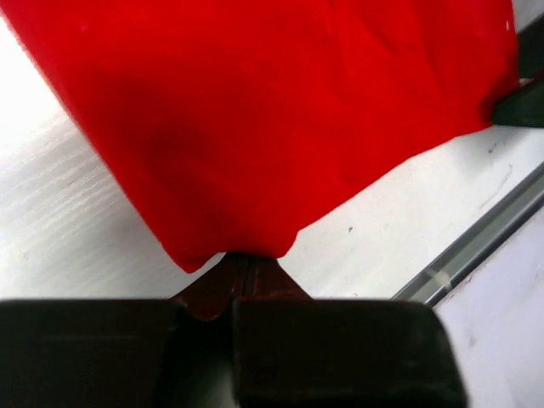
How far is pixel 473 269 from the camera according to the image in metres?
0.235

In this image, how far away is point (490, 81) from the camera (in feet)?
0.537

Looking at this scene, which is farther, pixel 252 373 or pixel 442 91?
pixel 442 91

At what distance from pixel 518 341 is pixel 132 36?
0.399 metres

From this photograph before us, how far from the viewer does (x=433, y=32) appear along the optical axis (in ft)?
0.477

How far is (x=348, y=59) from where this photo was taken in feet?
0.435

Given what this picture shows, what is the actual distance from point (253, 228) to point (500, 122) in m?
0.129

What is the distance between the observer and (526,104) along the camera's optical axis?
14.3cm

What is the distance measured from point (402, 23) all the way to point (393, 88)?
2.6cm

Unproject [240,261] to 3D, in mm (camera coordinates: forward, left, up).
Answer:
(111, 8, -18)

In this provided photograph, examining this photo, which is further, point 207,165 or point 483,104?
point 483,104

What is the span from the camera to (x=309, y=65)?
0.418 feet

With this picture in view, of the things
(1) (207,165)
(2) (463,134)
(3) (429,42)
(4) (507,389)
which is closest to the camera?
(1) (207,165)

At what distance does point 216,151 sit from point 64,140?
1.98 inches

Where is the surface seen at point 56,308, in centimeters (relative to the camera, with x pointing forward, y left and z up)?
(3.5, 2.2, -1.1)

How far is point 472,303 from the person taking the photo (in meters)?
0.248

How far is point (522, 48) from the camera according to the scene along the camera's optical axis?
16.6 cm

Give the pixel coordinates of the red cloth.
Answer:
(280, 110)
